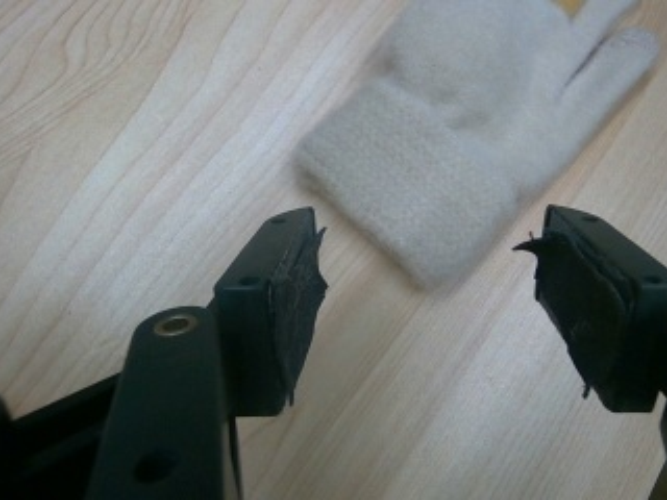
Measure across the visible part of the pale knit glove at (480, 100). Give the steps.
Real span ≈ 8.7 cm
Endpoints: (396, 26), (560, 171)
Apparent span = √((560 - 396)² + (171 - 26)²) = 219 px
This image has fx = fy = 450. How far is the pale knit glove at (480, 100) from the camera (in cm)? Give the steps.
Depth = focal length · real span / apparent span = 450 · 8.7 / 219 = 17.9 cm
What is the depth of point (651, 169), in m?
0.200
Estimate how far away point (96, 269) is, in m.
0.153
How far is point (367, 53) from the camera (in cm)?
19.3
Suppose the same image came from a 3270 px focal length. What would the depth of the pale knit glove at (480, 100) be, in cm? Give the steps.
Depth = focal length · real span / apparent span = 3270 · 8.7 / 219 = 129.9 cm
